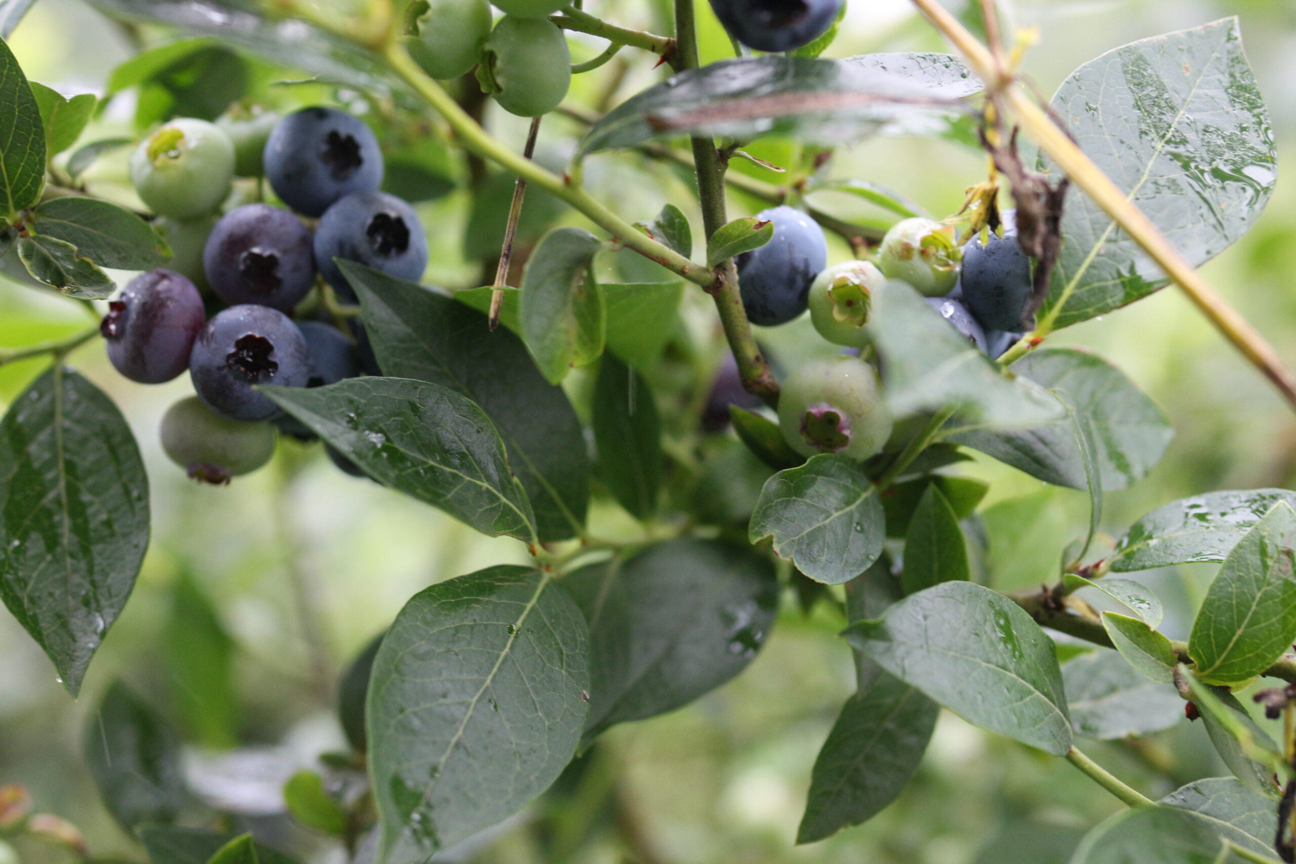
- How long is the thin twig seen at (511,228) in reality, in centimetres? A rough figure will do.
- 3 centimetres
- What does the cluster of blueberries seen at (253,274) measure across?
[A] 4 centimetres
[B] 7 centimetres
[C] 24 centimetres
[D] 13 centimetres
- [A] 4 centimetres
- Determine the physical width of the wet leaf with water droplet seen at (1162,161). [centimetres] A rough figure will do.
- 3 centimetres
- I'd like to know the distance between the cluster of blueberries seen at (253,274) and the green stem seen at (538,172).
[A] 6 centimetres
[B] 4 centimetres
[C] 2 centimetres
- [A] 6 centimetres
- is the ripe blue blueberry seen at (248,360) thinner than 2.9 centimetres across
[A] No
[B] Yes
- [B] Yes
